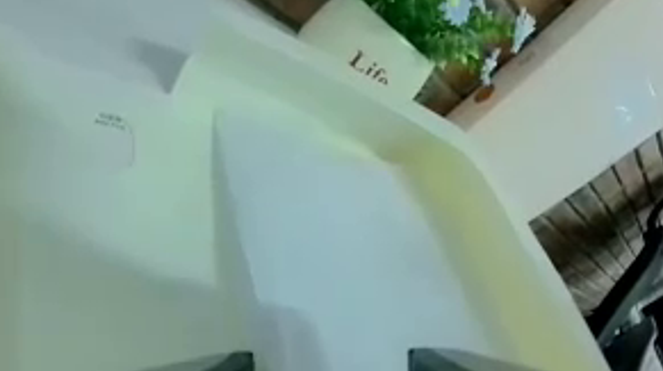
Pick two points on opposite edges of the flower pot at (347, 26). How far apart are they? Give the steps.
Actual span: about 11.1 cm
Opposite edges: (321, 7), (414, 94)
Span in pixels = sqrt((414 - 321)^2 + (94 - 7)^2) = 127 px
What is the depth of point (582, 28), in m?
0.294
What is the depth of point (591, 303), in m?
1.143
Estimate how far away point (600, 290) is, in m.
1.044
